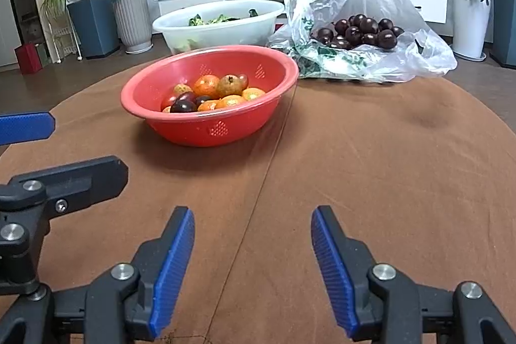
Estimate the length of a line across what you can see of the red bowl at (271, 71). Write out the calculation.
Real span ≈ 16.2 cm
Edges: (129, 112), (295, 81)
Apparent span = √((295 - 129)² + (112 - 81)²) = 169 px
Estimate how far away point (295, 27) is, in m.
0.430
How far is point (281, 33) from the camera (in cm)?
46.0
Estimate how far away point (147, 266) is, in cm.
8.0
